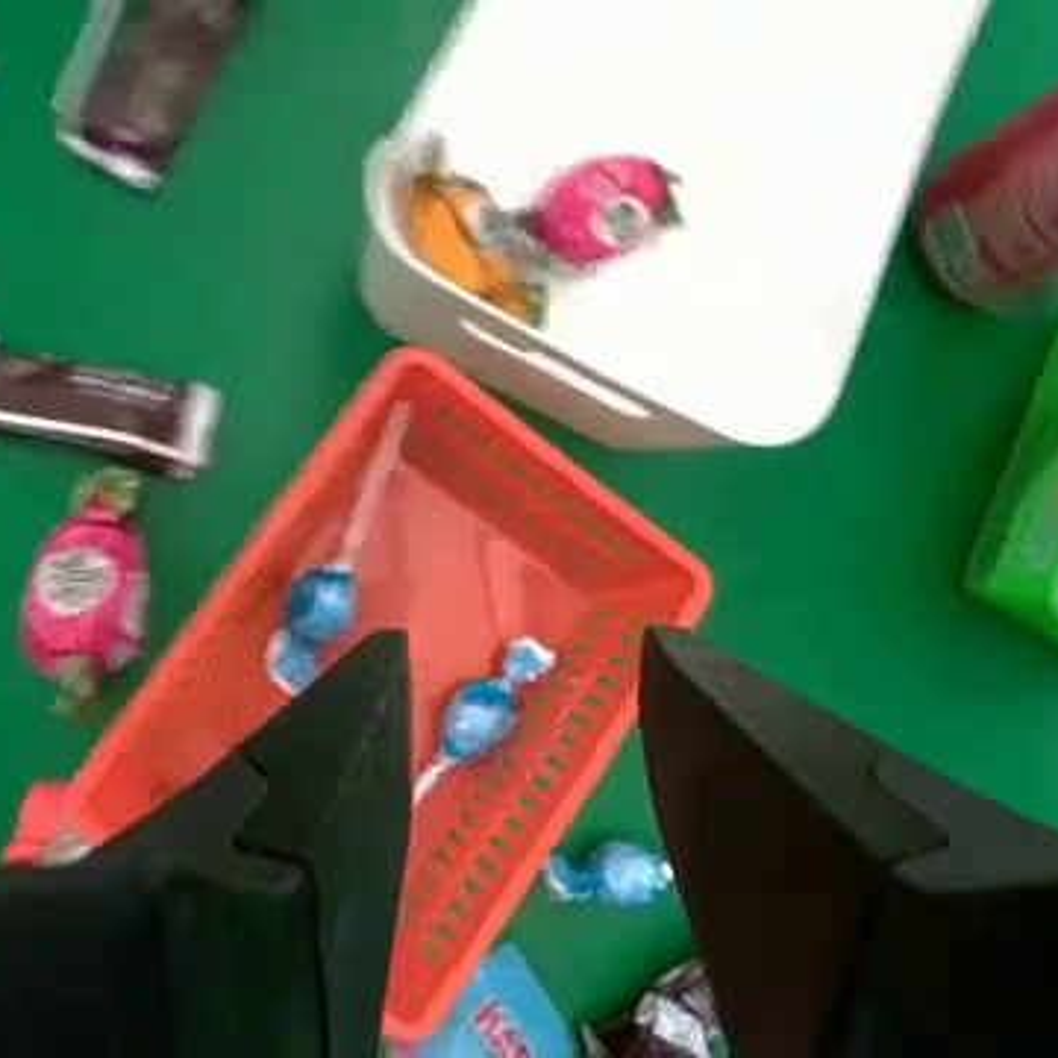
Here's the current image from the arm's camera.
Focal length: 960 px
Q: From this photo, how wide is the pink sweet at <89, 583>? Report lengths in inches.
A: 1.3 in
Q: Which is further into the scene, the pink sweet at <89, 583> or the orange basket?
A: the orange basket
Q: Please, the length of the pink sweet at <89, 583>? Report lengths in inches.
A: 2.8 in
